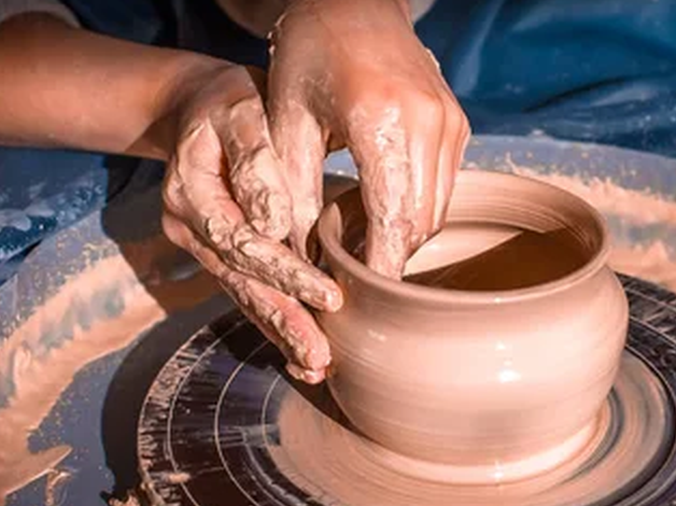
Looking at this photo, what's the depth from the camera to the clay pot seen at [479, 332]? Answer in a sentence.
The clay pot seen at [479, 332] appears at a camera distance of 878 mm.
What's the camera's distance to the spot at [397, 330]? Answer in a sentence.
From where the picture was taken, the spot at [397, 330] is about 885 mm away.
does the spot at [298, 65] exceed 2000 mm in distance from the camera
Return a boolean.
false
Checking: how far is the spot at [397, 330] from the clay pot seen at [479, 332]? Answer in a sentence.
The real-world distance between the spot at [397, 330] and the clay pot seen at [479, 332] is approximately 36 mm.
